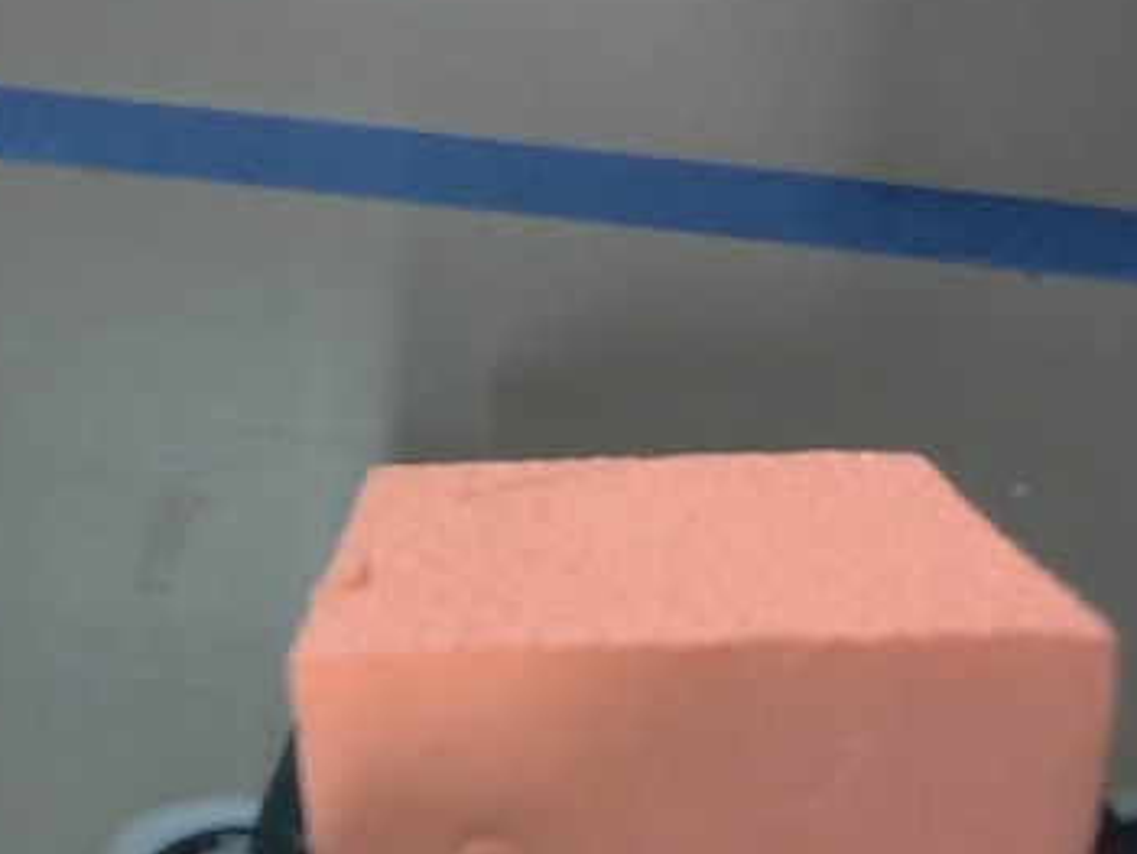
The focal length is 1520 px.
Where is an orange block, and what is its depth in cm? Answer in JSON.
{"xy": [700, 754], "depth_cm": 10.4}
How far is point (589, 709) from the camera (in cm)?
10.3
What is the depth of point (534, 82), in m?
0.203
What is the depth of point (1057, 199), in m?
0.202
